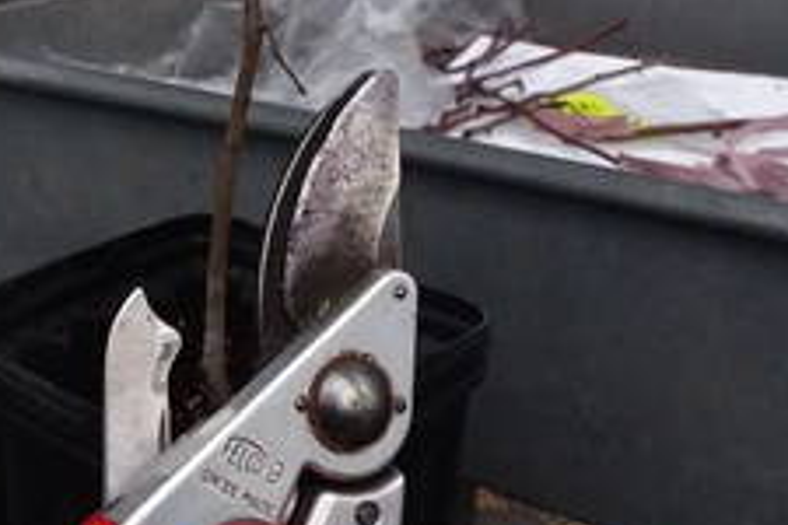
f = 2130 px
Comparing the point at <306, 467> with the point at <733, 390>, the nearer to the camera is the point at <306, 467>.
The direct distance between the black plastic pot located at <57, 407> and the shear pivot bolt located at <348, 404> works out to 8.7 cm.
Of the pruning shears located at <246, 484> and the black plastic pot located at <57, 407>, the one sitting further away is the black plastic pot.
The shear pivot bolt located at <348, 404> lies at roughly 43.7 cm from the camera.
